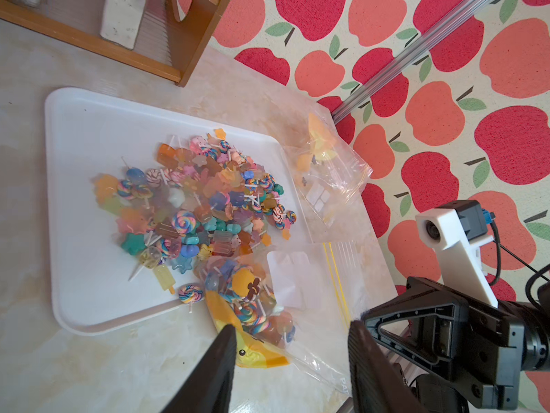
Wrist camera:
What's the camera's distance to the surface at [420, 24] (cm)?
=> 63.2 cm.
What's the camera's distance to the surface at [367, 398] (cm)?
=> 7.4 cm.
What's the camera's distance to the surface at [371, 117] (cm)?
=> 79.9 cm.
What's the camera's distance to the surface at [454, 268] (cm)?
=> 18.9 cm.
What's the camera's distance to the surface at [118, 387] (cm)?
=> 23.2 cm.
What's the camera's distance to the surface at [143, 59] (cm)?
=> 35.6 cm.
